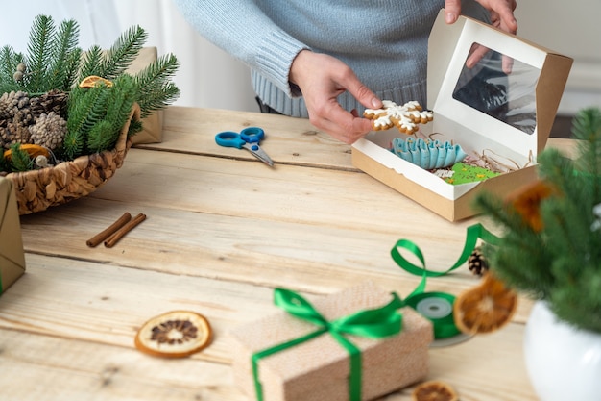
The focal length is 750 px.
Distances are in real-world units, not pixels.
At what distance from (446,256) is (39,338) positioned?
510 mm

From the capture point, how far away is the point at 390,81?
5.09ft

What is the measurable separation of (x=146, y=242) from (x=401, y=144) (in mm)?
460

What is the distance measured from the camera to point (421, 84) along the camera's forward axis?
1569 millimetres

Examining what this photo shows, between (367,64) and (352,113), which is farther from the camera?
(367,64)

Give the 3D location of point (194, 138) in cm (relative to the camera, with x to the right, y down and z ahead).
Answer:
(-19, -11, 137)

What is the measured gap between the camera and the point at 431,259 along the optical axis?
968 mm

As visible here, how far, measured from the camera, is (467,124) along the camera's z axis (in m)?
1.29

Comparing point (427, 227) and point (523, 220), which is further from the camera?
point (427, 227)

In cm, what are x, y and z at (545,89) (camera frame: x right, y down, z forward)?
(36, -16, 109)

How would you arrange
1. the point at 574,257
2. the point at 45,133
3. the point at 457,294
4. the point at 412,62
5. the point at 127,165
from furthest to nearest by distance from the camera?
the point at 412,62 → the point at 127,165 → the point at 45,133 → the point at 457,294 → the point at 574,257

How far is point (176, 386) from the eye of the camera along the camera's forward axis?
75 cm

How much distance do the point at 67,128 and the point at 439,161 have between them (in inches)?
22.8

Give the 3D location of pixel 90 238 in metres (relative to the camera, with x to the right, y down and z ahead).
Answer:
(-0.29, 0.05, 1.03)

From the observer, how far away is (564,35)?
2.61 m

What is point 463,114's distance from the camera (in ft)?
4.26

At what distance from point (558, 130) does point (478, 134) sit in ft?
5.49

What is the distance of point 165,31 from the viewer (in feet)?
6.88

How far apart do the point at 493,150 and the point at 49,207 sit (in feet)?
2.34

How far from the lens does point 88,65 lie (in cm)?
121

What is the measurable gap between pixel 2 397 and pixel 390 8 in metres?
1.06

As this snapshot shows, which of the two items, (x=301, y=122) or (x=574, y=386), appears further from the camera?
(x=301, y=122)

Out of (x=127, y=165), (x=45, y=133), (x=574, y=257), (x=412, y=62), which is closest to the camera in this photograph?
(x=574, y=257)
